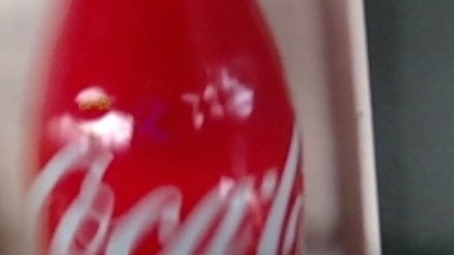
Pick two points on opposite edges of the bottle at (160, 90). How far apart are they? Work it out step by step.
Real span: about 4.5 cm
Opposite edges: (40, 90), (287, 90)
Apparent span = 287 - 40 = 247 px
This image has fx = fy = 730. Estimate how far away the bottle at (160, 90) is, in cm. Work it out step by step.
Depth = focal length * real span / apparent span = 730 * 4.5 / 247 = 13.3 cm
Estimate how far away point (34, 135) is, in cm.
13.2
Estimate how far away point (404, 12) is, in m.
0.161
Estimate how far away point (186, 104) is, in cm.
12.4
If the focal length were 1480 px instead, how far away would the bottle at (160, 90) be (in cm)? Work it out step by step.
Depth = focal length * real span / apparent span = 1480 * 4.5 / 247 = 27.0 cm
